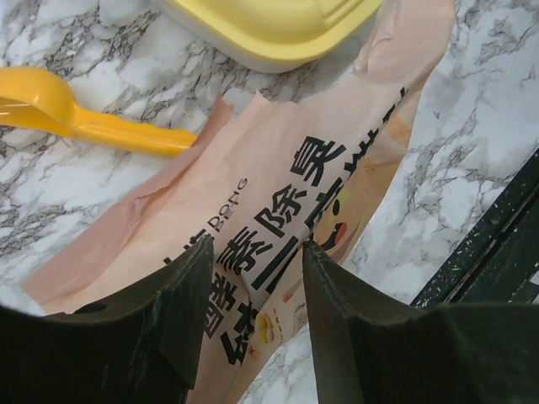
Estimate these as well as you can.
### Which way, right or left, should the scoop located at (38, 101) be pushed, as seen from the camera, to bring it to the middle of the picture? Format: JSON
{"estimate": "right"}

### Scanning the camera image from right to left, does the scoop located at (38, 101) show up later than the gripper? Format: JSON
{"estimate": "yes"}

